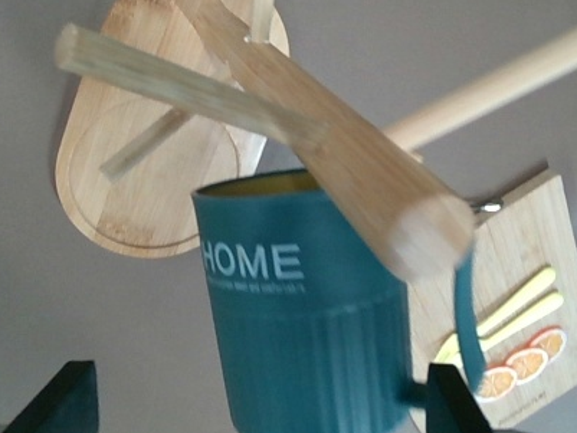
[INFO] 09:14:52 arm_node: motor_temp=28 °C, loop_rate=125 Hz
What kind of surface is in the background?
A plain grey surface
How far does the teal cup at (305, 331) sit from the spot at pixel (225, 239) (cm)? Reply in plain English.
roughly 4.1 cm
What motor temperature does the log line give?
The log line gives a motor temperature of 28 °C.
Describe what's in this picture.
A teal mug with HOME written on it is by a wooden stand with pegs, with a rounded wooden board and a board decorated with cutlery and orange slices behind it.
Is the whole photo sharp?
No, it looks soft and blurry in places, especially on the nearest wooden parts.
